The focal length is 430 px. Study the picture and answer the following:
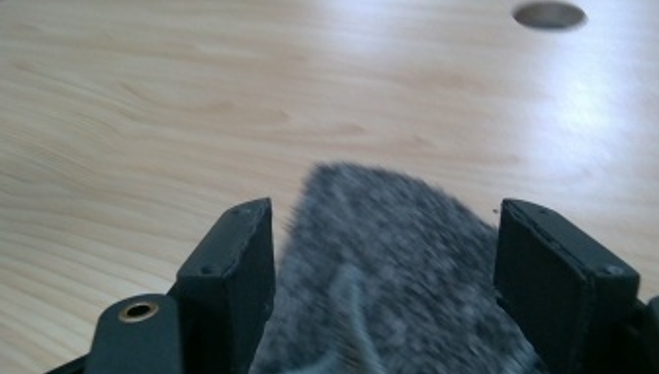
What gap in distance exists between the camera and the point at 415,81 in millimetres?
270

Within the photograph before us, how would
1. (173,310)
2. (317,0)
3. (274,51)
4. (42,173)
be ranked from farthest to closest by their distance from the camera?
(317,0) → (274,51) → (42,173) → (173,310)

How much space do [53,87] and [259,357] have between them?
284 mm

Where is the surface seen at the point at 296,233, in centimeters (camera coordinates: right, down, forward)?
(-1.5, 2.2, 19.6)

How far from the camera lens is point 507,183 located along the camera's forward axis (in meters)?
0.200

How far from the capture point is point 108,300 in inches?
7.31

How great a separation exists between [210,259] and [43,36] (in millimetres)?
425

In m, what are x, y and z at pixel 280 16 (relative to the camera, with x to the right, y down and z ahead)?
(-0.040, -0.141, 0.360)

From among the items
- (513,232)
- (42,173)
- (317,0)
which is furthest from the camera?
(317,0)

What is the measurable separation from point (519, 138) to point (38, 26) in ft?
1.435

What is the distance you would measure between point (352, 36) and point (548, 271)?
0.905ft

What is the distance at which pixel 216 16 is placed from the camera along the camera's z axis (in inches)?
14.81

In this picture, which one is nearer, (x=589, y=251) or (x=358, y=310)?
(x=589, y=251)

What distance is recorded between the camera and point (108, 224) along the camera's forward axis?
0.715ft

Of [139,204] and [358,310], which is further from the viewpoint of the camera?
[139,204]

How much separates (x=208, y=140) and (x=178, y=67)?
9.8cm

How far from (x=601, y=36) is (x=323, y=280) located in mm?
253

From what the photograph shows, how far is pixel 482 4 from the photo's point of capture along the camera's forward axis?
0.329 metres

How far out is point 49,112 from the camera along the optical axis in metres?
0.303

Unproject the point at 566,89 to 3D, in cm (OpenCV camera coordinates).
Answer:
(13.9, -5.7, 24.4)

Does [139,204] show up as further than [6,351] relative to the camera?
Yes

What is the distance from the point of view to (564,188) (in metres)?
0.192

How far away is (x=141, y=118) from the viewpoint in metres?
0.282
